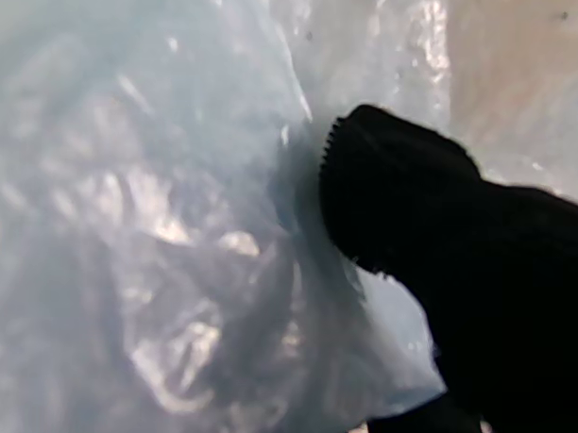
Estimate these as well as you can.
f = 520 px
the spot at column 72, row 104 distance from viewpoint: 10 centimeters.
viewer distance to the spot at column 35, row 139: 9 centimeters.
camera-to-spot at column 159, row 191 distance: 10 centimeters.
real distance the spot at column 52, row 197 to the spot at column 86, row 246: 1 centimeter.
the spot at column 86, row 246 depth (from camera): 9 centimeters.
Distance (the spot at column 6, row 216, the spot at column 47, row 110): 2 centimeters.
